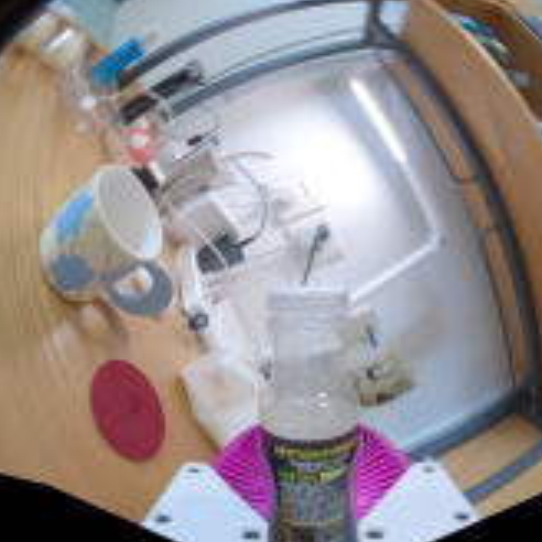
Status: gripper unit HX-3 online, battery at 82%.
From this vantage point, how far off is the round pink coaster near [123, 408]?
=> The camera sees the round pink coaster near [123, 408] at a depth of 0.199 m.
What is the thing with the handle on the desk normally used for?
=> Drinking hot drinks.
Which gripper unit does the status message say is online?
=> The gripper unit online is HX-3.
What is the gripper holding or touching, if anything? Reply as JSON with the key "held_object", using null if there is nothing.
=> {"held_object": "clear bottle with a dark label"}
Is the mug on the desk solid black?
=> No, it's pale with blue patches.
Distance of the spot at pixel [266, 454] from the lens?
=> The z-distance from the camera to the spot at pixel [266, 454] is 0.097 m.
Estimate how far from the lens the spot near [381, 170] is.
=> The distance from the camera to the spot near [381, 170] is 0.501 m.
